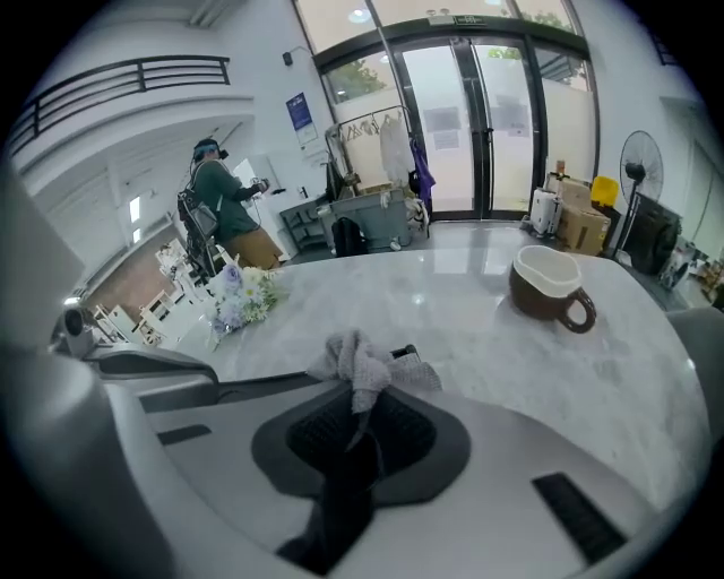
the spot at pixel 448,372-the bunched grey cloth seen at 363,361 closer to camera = the bunched grey cloth seen at 363,361
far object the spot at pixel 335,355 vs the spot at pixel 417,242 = the spot at pixel 417,242
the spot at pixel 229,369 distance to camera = 9.6 in
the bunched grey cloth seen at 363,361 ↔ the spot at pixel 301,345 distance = 7.4 in
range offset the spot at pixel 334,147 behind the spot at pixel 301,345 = 57.4 in
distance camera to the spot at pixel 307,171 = 78.0 in
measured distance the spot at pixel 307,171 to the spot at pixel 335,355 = 105.0 in
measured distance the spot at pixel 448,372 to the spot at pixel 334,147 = 98.1 in
